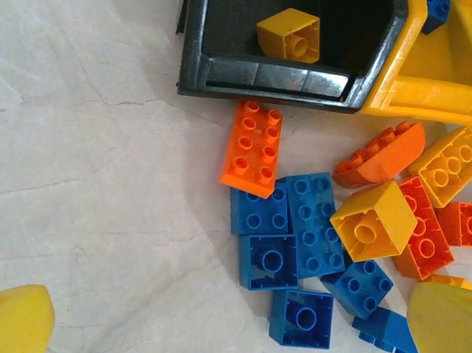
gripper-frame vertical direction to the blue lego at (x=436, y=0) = up
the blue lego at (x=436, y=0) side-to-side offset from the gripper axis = 0.166 m to the right
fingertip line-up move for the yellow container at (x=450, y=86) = 0.150 m to the right; 0.018 m up
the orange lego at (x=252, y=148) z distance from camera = 0.217 m
